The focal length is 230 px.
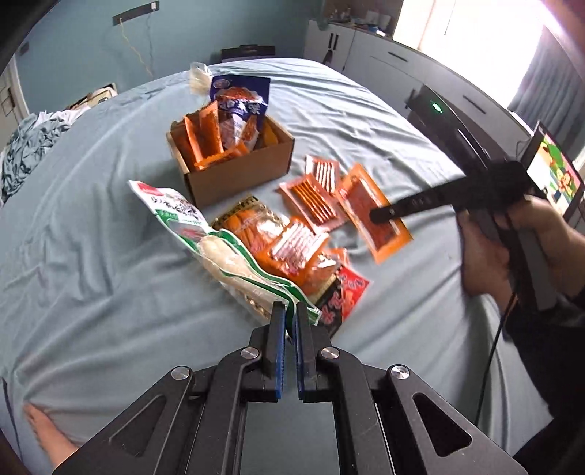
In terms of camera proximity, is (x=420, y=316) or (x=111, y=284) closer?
(x=111, y=284)

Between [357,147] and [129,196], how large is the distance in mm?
468

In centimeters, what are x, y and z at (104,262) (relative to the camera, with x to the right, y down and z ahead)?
(-27.7, 2.2, 24.9)

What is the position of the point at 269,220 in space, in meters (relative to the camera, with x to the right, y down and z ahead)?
(-0.029, -0.039, 0.317)

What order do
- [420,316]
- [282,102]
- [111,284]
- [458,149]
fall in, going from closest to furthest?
[458,149] < [111,284] < [420,316] < [282,102]

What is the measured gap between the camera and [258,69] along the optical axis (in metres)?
0.651

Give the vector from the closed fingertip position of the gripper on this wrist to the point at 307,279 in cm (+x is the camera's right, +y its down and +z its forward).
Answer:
(2.2, 0.6, 15.5)

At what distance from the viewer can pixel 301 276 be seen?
0.284 m

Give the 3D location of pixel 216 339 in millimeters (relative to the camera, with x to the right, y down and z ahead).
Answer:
(-85, 106, 234)

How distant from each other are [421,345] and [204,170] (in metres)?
0.382

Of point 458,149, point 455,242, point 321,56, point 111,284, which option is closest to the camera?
point 458,149

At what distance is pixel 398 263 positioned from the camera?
319 mm

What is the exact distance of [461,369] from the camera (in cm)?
23.9

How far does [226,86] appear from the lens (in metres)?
0.296

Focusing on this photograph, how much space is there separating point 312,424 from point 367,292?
18.6 centimetres

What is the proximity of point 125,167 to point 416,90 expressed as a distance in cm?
132.4

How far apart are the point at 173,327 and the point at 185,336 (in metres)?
0.018

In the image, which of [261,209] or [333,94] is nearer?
[261,209]

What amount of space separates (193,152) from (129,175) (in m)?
0.175

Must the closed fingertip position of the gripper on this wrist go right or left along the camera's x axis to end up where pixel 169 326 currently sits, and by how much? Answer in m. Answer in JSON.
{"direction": "left", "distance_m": 0.144}

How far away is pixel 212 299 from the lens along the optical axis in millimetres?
256

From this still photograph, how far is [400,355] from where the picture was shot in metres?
0.249

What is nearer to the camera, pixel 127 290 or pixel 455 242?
pixel 127 290

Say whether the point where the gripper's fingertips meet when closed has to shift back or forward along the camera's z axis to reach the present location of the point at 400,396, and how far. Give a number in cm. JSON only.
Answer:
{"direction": "back", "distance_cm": 8.3}

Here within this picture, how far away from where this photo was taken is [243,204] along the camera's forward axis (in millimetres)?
319

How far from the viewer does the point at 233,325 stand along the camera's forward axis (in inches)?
9.65

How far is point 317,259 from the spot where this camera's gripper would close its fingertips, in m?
0.176
